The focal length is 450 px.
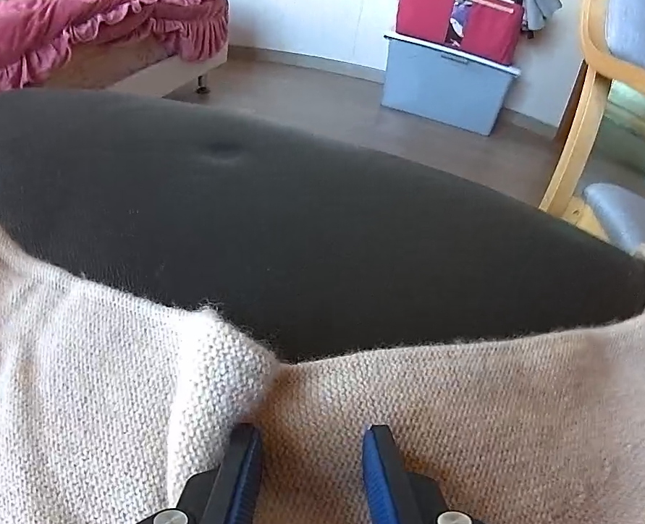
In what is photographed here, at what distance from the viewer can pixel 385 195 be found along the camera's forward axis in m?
0.238

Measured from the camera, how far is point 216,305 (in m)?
0.164

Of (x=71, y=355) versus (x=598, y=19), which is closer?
(x=71, y=355)

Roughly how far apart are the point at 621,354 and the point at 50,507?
0.699ft

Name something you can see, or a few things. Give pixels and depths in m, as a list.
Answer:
- grey storage box [443, 83]: 1.746 m
- red bag [460, 14]: 1.521 m

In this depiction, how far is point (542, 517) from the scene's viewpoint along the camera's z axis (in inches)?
4.02

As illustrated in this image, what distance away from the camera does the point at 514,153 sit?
1780mm

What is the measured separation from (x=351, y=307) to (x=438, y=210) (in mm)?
93

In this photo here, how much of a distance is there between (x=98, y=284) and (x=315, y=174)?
13.3 cm

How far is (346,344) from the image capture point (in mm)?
158

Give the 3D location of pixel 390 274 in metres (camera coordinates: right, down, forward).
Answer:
(0.029, 0.005, 0.190)

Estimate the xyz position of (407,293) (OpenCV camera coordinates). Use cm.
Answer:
(3.5, 1.3, 18.2)

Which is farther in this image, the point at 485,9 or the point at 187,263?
the point at 485,9

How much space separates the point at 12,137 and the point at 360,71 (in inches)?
84.45

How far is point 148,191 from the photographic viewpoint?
0.219 m

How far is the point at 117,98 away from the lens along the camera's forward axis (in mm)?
319

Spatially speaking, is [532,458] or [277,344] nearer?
[532,458]

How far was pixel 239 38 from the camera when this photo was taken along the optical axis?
2211 millimetres
